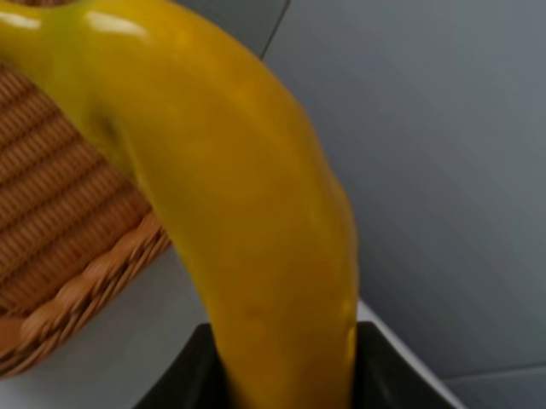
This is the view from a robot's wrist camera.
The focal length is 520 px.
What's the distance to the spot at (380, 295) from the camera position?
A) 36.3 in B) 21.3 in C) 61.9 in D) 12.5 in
B
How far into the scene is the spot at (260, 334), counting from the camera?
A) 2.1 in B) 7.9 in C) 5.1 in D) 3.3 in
D
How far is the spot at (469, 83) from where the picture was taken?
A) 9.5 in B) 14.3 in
B
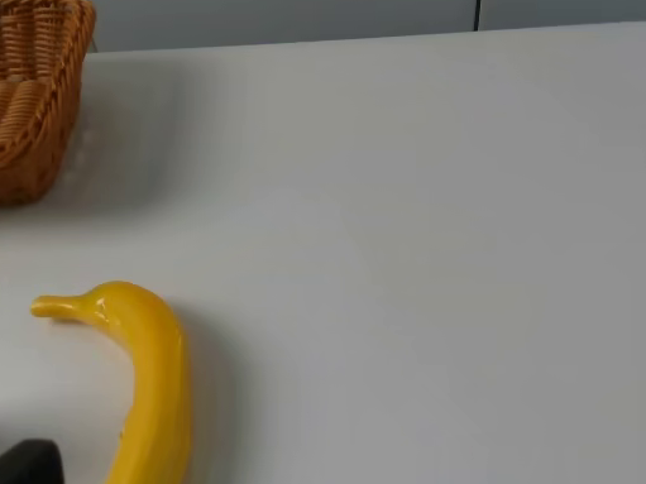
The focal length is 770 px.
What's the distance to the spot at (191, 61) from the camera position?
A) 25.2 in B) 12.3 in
A
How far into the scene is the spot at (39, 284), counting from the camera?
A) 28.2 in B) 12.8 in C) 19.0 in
C
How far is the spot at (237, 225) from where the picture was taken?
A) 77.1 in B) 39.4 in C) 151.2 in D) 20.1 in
D
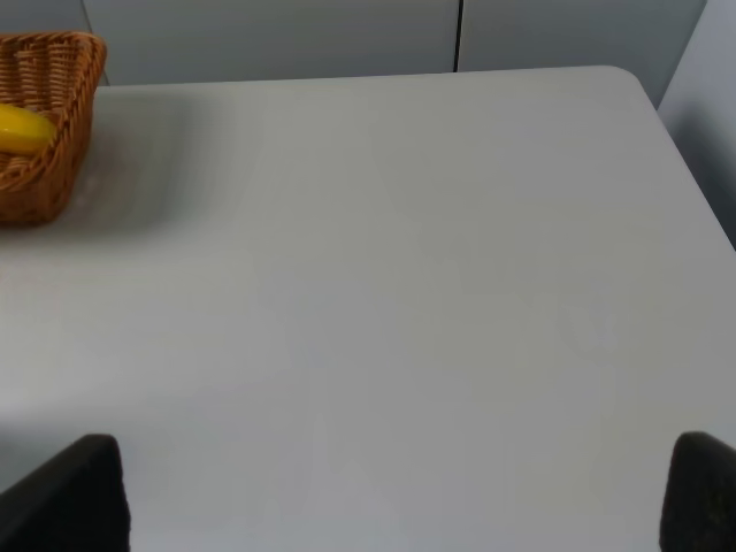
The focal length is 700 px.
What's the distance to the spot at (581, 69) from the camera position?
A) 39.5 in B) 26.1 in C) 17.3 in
B
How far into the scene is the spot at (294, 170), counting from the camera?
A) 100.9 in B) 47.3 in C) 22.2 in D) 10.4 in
C
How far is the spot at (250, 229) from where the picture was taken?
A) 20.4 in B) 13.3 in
A
